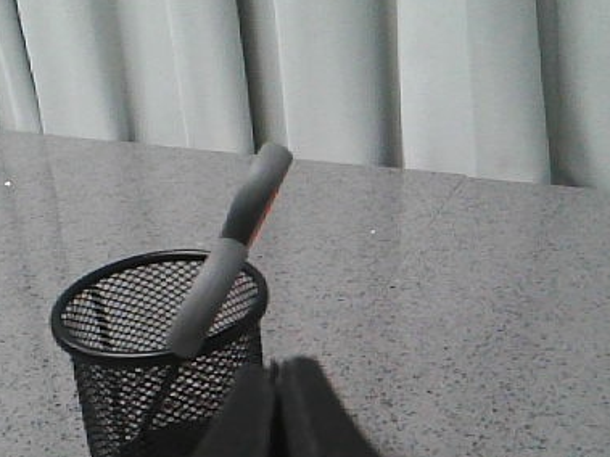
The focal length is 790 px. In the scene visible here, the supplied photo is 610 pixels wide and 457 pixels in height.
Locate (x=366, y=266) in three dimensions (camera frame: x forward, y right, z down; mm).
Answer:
(548, 42, 26)

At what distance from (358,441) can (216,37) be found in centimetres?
70.4

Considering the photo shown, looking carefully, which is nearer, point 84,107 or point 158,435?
point 158,435

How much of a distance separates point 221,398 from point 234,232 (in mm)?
85

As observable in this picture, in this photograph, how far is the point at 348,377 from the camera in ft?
1.409

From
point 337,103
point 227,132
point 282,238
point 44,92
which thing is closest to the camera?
point 282,238

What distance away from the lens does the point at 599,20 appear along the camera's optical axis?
2.125 feet

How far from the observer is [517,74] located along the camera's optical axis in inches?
25.84

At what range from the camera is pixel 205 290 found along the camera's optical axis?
0.794 ft

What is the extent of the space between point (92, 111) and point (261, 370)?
790 millimetres

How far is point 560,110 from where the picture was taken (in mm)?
688

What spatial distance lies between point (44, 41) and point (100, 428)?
0.627 m

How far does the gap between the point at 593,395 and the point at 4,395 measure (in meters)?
0.309

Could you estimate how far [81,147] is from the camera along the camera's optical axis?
841mm

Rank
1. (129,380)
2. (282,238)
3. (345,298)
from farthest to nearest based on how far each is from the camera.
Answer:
(282,238)
(345,298)
(129,380)

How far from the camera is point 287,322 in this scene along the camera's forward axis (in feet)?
1.593

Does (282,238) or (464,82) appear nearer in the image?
(282,238)

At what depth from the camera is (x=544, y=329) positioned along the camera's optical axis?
0.463 metres

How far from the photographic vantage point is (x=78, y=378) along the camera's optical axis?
0.311 metres

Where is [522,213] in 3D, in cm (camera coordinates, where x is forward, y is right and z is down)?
(61.4, 16.7, -1.2)

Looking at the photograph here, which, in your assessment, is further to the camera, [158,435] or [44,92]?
[44,92]

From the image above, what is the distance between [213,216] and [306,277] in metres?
0.137

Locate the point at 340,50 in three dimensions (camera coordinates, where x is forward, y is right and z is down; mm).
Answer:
(714, 32, -162)
